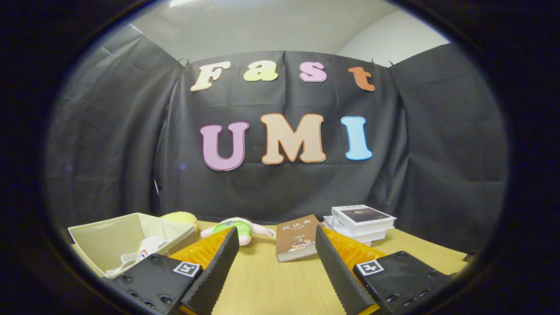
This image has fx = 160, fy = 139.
Depth-wise, which is further back, the spot at x=248, y=279 or the spot at x=400, y=243?
[A] the spot at x=400, y=243
[B] the spot at x=248, y=279
A
Estimate depth: the spot at x=312, y=99.
[A] 0.926 metres
[B] 9.722 metres
[C] 4.440 metres
[D] 2.028 metres
A
Depth estimate for the spot at x=239, y=167, please.
[A] 1.288 metres
[B] 2.666 metres
[C] 0.895 metres
[D] 1.853 metres
C
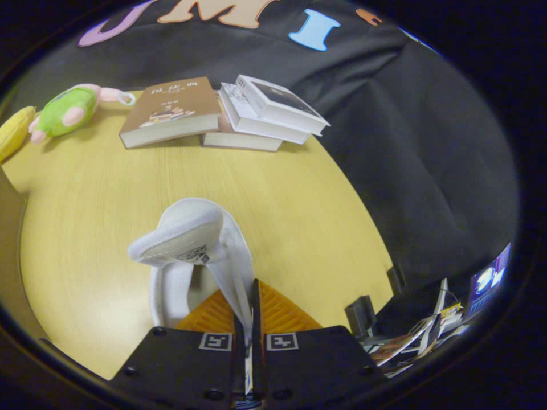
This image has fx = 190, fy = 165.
Depth-wise, which is further back, the spot at x=333, y=123 or the spot at x=237, y=167?
[A] the spot at x=333, y=123
[B] the spot at x=237, y=167
A
Estimate depth: the spot at x=293, y=105.
[A] 0.177 metres
[B] 0.381 metres
B
Depth estimate for the spot at x=378, y=139, please.
[A] 0.391 metres
[B] 0.744 metres
[C] 1.418 metres
B
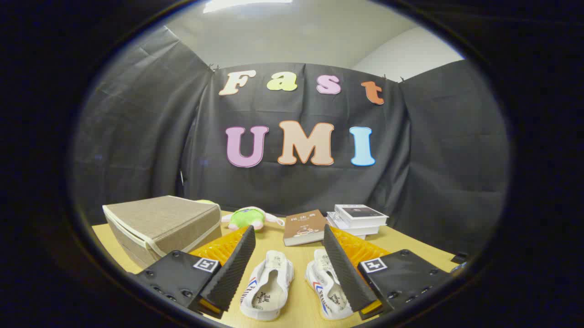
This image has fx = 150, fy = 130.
Depth-wise, which is further back, the spot at x=287, y=156 or the spot at x=362, y=245?
[A] the spot at x=287, y=156
[B] the spot at x=362, y=245
A
Estimate depth: the spot at x=356, y=140.
[A] 0.462 metres
[B] 0.983 metres
B
Depth estimate for the spot at x=264, y=257, please.
[A] 0.392 metres
[B] 0.263 metres
A
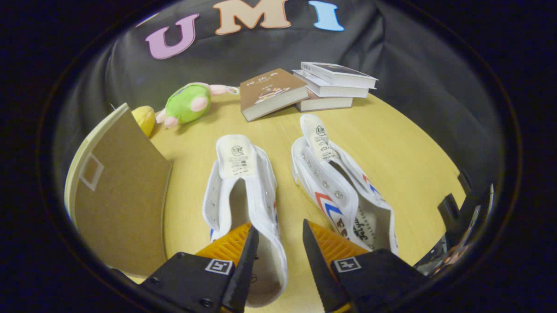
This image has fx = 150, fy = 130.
Depth-wise, which is further back, the spot at x=163, y=98 or the spot at x=298, y=248?
[A] the spot at x=163, y=98
[B] the spot at x=298, y=248
A
Estimate depth: the spot at x=323, y=95.
[A] 0.375 metres
[B] 0.641 metres
A
Depth estimate for the spot at x=343, y=245, please.
[A] 0.168 metres
[B] 0.086 metres
[C] 0.044 metres
B
